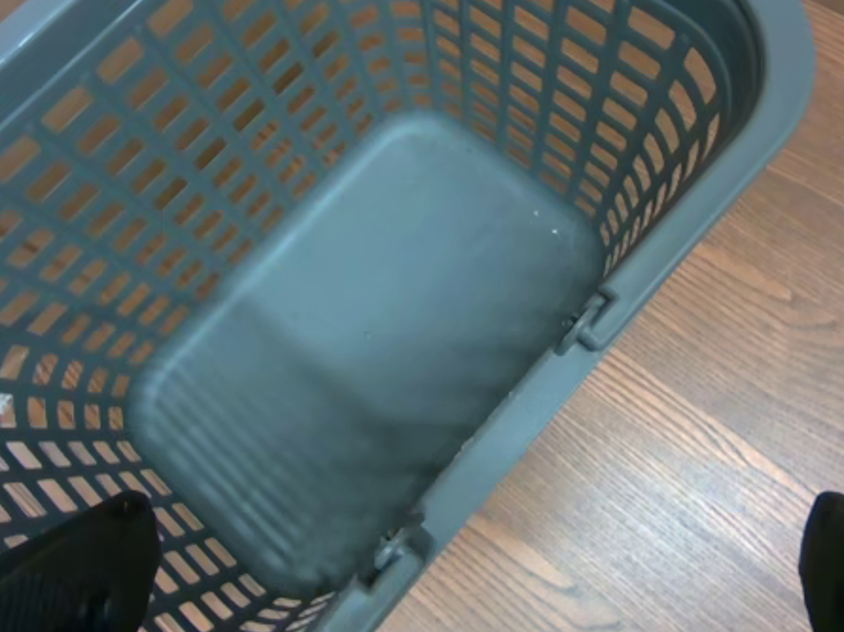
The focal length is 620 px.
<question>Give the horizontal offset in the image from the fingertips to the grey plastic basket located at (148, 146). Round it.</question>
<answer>18 centimeters to the left.</answer>
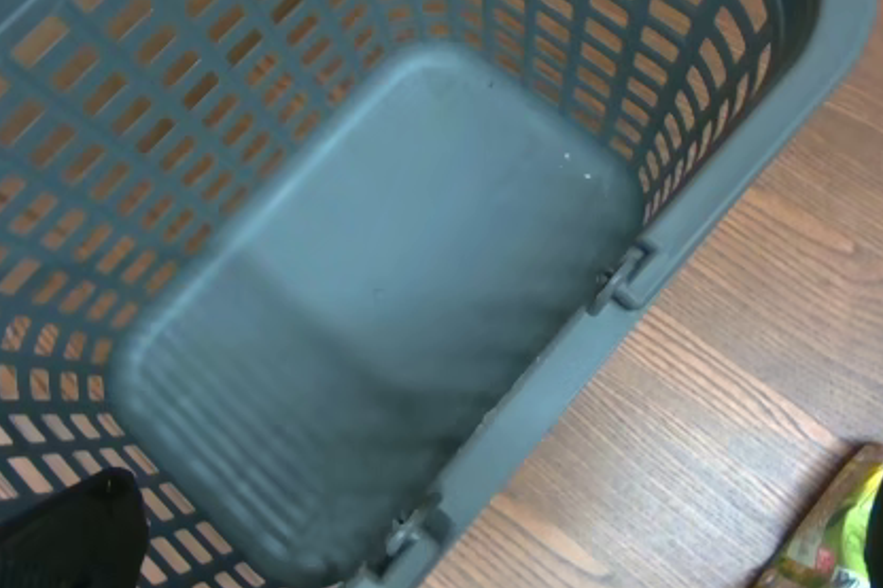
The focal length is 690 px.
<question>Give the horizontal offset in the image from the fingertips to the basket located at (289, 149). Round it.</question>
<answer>15 centimeters to the left.</answer>
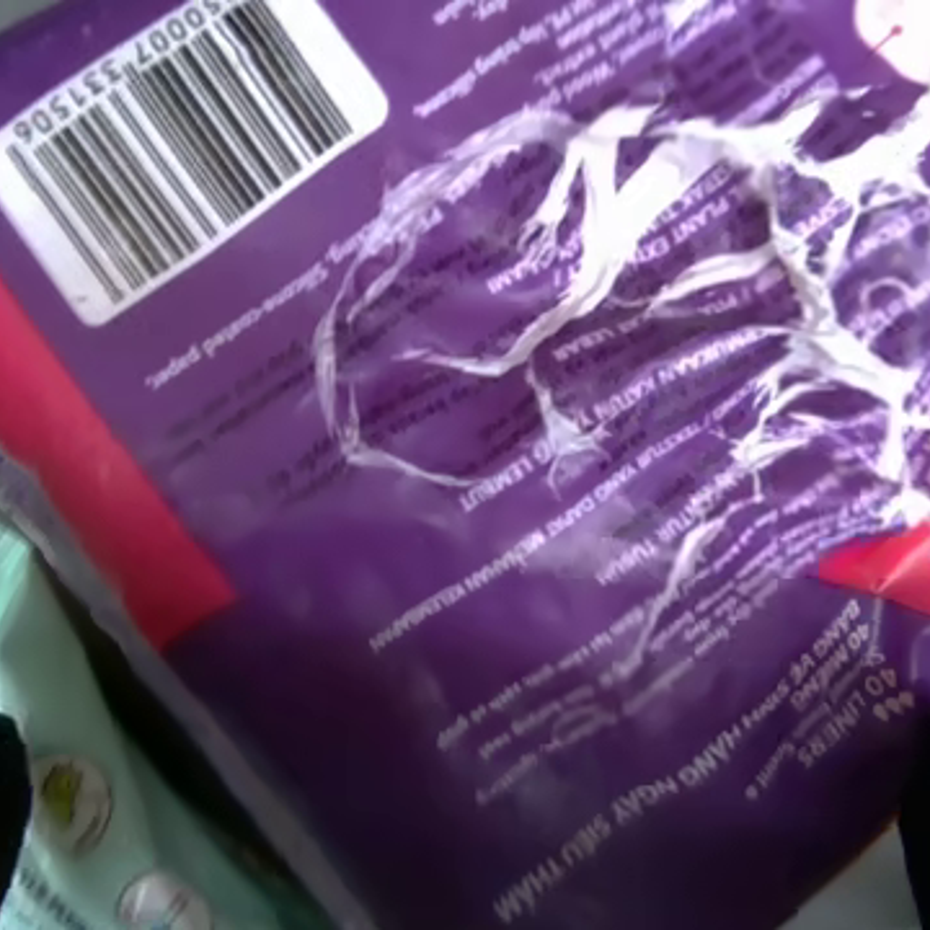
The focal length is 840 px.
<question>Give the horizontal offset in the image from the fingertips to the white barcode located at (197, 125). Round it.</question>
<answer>2 centimeters to the left.</answer>
